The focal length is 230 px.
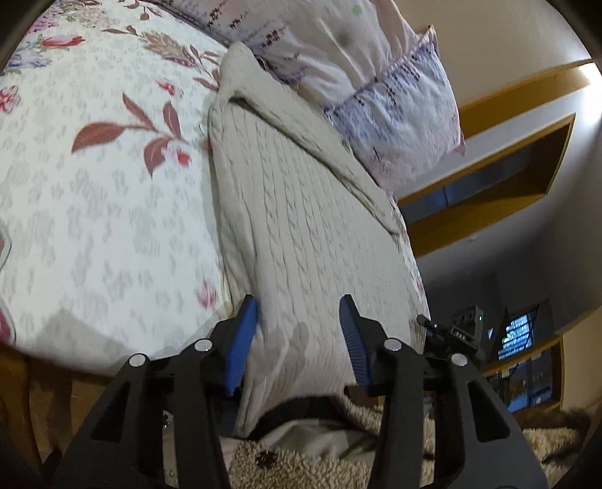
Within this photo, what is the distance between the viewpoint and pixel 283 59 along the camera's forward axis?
302 mm

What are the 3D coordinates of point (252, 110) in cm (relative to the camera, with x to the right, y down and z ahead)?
(-5.0, -14.3, 21.1)

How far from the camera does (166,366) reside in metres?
0.07

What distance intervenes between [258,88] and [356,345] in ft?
0.92

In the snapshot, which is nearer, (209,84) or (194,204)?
(194,204)

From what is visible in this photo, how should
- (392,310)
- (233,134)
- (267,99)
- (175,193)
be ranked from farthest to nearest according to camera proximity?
(392,310) → (267,99) → (233,134) → (175,193)

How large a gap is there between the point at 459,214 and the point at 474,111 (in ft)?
4.46

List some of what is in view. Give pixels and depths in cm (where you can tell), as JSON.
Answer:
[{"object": "lilac pillow", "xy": [395, 101], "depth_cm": 46.1}, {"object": "cream cable-knit sweater", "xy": [301, 210]}, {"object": "floral bedspread", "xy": [94, 207]}]

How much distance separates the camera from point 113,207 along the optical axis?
0.274 feet

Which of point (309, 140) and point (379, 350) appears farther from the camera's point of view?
point (309, 140)

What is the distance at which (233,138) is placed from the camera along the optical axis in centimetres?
16.4

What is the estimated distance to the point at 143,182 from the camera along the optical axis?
102 mm

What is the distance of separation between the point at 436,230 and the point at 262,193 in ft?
6.67

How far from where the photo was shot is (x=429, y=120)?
507 mm

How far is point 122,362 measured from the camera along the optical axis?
6.4 cm

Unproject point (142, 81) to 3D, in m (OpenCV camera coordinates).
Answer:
(-0.121, -0.127, 0.112)

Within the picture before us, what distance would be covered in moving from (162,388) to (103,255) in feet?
0.20

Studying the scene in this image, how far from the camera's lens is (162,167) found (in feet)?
0.38
